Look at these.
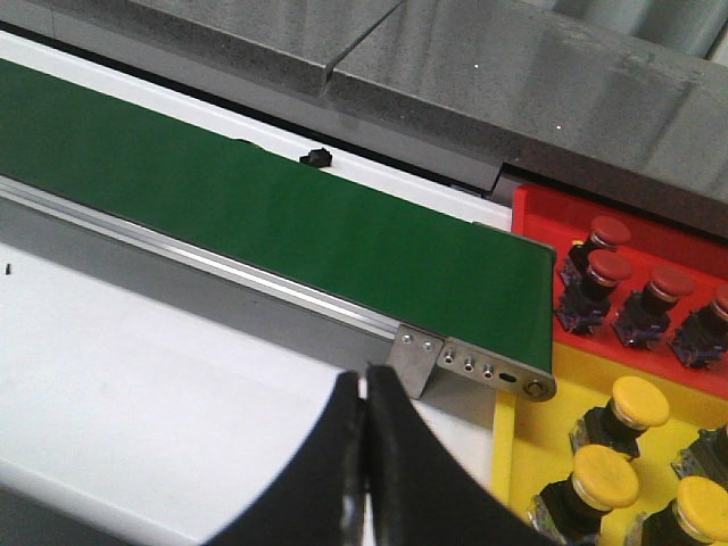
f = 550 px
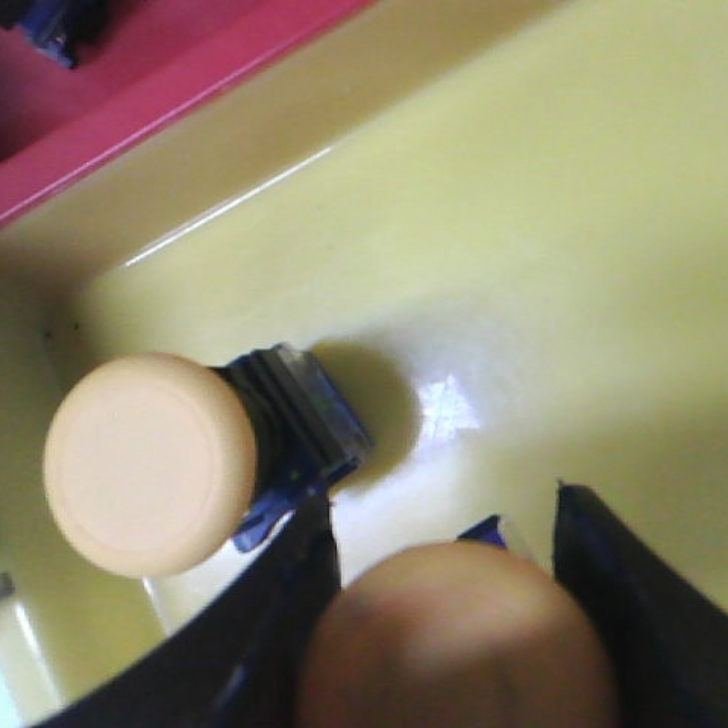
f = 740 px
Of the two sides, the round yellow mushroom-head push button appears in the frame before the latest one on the right.
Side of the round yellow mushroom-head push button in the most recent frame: left.
